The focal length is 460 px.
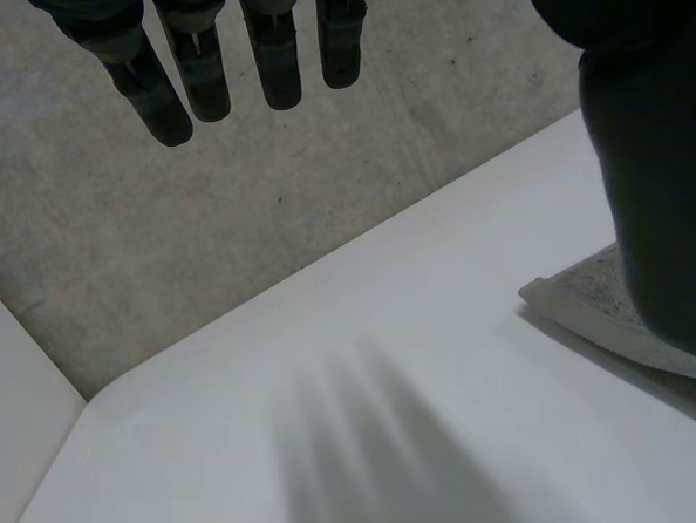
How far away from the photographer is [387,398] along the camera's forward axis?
0.316m

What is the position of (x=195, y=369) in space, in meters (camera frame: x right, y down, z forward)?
(-0.171, 0.122, 0.518)

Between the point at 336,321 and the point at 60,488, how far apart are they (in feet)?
0.966

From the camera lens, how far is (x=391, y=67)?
0.621 metres

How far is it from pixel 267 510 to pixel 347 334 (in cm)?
17.8

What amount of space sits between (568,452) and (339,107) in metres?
0.512

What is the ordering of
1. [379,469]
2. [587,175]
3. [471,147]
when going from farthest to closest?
1. [471,147]
2. [587,175]
3. [379,469]

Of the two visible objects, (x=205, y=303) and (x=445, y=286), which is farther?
(x=205, y=303)

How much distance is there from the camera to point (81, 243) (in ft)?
1.891

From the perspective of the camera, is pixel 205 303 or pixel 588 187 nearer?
pixel 588 187

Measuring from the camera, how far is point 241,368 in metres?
0.464

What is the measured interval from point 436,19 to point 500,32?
10.0cm

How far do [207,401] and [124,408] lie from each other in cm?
14.4

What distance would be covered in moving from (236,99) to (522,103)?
1.355 feet

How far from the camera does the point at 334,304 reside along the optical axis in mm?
502

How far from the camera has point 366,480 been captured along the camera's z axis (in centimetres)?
25.8

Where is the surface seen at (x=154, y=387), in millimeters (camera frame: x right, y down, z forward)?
(-222, 144, 527)

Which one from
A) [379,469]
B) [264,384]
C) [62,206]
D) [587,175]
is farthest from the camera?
[62,206]

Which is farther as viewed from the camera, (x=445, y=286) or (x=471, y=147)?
(x=471, y=147)

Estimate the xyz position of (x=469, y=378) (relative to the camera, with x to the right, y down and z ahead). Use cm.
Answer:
(7.8, 7.5, 29.5)

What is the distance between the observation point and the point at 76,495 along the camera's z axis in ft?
1.293

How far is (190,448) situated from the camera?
1.235ft

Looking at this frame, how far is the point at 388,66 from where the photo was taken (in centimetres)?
61.9
